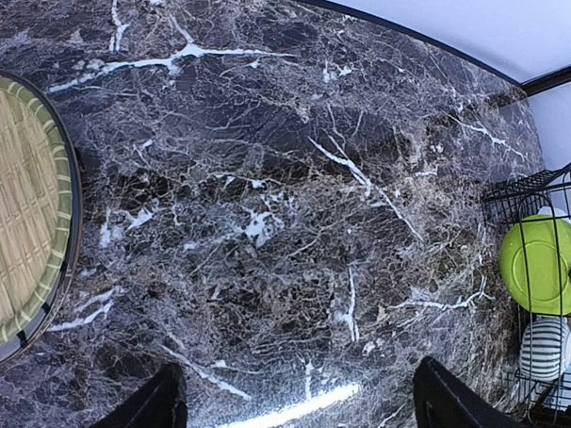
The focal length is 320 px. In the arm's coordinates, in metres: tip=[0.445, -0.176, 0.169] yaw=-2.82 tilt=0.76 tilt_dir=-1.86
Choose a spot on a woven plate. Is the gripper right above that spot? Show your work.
Woven plate: pixel (36, 197)
Where the gripper would land: (201, 316)
Gap right in the image ≈ -0.116 m
Gap up in the image ≈ 0.073 m
Image right, in the arm's axes = (cos(yaw), sin(yaw)) = (cos(-2.82), sin(-2.82)) = (-0.949, -0.316)
Image up, in the arm's axes = (-sin(yaw), cos(yaw)) = (0.316, -0.949)
Move = gap right × image right + gap up × image up = -0.116 × (-0.949, -0.316) + 0.073 × (0.316, -0.949) = (0.133, -0.033) m
New position = tip + move = (0.445, -0.176) + (0.133, -0.033) = (0.578, -0.209) m
Distance to move = √(0.133² + (-0.033)²) = 0.137 m
Lined up (within 0.02 m)? 0.137 ≥ 0.02, so no
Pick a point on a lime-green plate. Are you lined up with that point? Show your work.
Lime-green plate: pixel (547, 288)
Where the gripper would land: (201, 316)
Gap right in the image ≈ 0.403 m
Gap up in the image ≈ -0.012 m, after correcting for the viewing angle (in raw pixels, the point is above the landing spot)
Image right, in the arm's axes = (cos(yaw), sin(yaw)) = (cos(-2.82), sin(-2.82)) = (-0.949, -0.316)
Image up, in the arm's axes = (-sin(yaw), cos(yaw)) = (0.316, -0.949)
Move = gap right × image right + gap up × image up = 0.403 × (-0.949, -0.316) + (-0.012) × (0.316, -0.949) = (-0.386, -0.116) m
New position = tip + move = (0.445, -0.176) + (-0.386, -0.116) = (0.059, -0.292) m
Distance to move = √((-0.386)² + (-0.116)²) = 0.403 m
Lined up (within 0.02 m)? 0.403 ≥ 0.02, so no
